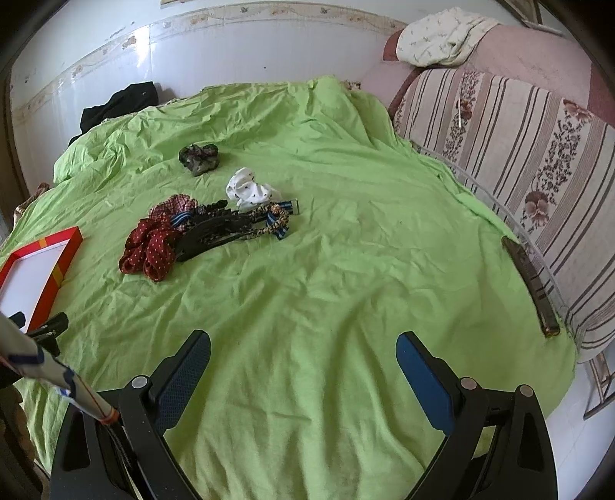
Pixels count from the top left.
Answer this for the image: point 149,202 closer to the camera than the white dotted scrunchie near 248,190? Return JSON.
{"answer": false}
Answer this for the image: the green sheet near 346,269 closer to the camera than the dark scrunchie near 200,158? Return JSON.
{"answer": true}
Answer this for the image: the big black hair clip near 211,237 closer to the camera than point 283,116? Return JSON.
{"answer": true}
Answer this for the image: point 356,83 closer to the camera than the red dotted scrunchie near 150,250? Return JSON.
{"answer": false}
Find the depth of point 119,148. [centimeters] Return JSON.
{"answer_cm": 46.2}
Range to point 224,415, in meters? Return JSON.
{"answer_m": 0.143}
